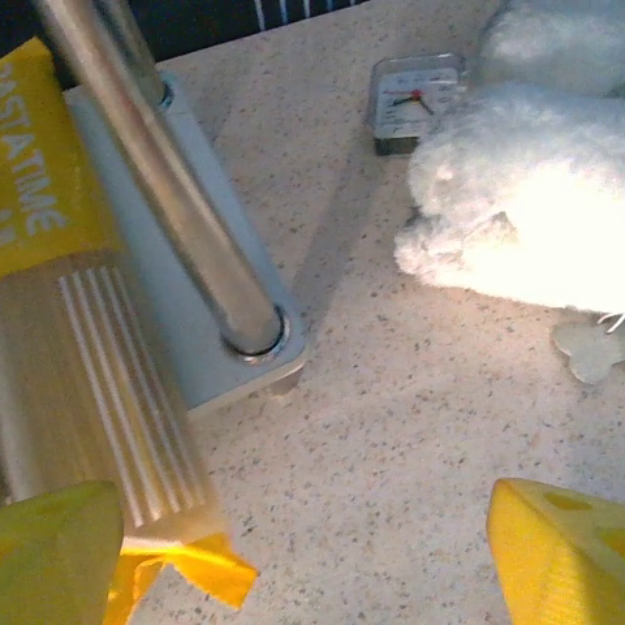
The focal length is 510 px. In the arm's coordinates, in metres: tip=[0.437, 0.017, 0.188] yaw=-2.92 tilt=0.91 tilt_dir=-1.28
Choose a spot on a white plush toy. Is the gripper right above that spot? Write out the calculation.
White plush toy: pixel (568, 222)
Going straight down, the gripper lands at: (335, 542)
Gap right in the picture ≈ 0.103 m
Gap up in the picture ≈ 0.115 m
Picture right, in the arm's axes = (cos(yaw), sin(yaw)) = (cos(-2.92), sin(-2.92)) = (-0.976, -0.220)
Picture up, in the arm's axes = (-sin(yaw), cos(yaw)) = (0.220, -0.976)
Move = gap right × picture right + gap up × picture up = 0.103 × (-0.976, -0.220) + 0.115 × (0.220, -0.976) = (-0.075, -0.135) m
Target = tip + move = (0.437, 0.017) + (-0.075, -0.135) = (0.362, -0.118) m
Distance to move = √((-0.075)² + (-0.135)²) = 0.154 m
Lined up (within 0.02 m)? 0.154 ≥ 0.02, so no
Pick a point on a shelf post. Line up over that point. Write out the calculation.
Shelf post: pixel (158, 182)
Going straight down, the gripper lands at: (335, 542)
Gap right in the picture ≈ -0.035 m
Gap up in the picture ≈ 0.073 m
Picture right, in the arm's axes = (cos(yaw), sin(yaw)) = (cos(-2.92), sin(-2.92)) = (-0.976, -0.220)
Picture up, in the arm's axes = (-sin(yaw), cos(yaw)) = (0.220, -0.976)
Move = gap right × picture right + gap up × picture up = -0.035 × (-0.976, -0.220) + 0.073 × (0.220, -0.976) = (0.050, -0.064) m
Target = tip + move = (0.437, 0.017) + (0.050, -0.064) = (0.487, -0.047) m
Distance to move = √(0.050² + (-0.064)²) = 0.081 m
Lined up already (within 0.02 m)? 0.081 ≥ 0.02, so no
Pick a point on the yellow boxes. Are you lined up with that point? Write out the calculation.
Yellow boxes: pixel (35, 287)
Going straight down, the gripper lands at: (335, 542)
Gap right in the picture ≈ -0.117 m
Gap up in the picture ≈ 0.094 m
Picture right, in the arm's axes = (cos(yaw), sin(yaw)) = (cos(-2.92), sin(-2.92)) = (-0.976, -0.220)
Picture up, in the arm's axes = (-sin(yaw), cos(yaw)) = (0.220, -0.976)
Move = gap right × picture right + gap up × picture up = -0.117 × (-0.976, -0.220) + 0.094 × (0.220, -0.976) = (0.135, -0.066) m
Target = tip + move = (0.437, 0.017) + (0.135, -0.066) = (0.572, -0.049) m
Distance to move = √(0.135² + (-0.066)²) = 0.150 m
Lined up (within 0.02 m)? 0.150 ≥ 0.02, so no
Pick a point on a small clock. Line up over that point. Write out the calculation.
Small clock: pixel (410, 91)
Going straight down, the gripper lands at: (335, 542)
Gap right in the picture ≈ 0.059 m
Gap up in the picture ≈ 0.263 m
Picture right, in the arm's axes = (cos(yaw), sin(yaw)) = (cos(-2.92), sin(-2.92)) = (-0.976, -0.220)
Picture up, in the arm's axes = (-sin(yaw), cos(yaw)) = (0.220, -0.976)
Move = gap right × picture right + gap up × picture up = 0.059 × (-0.976, -0.220) + 0.263 × (0.220, -0.976) = (0.000, -0.270) m
Target = tip + move = (0.437, 0.017) + (0.000, -0.270) = (0.437, -0.253) m
Distance to move = √(0.000² + (-0.270)²) = 0.270 m
Lined up already (within 0.02 m)? 0.270 ≥ 0.02, so no
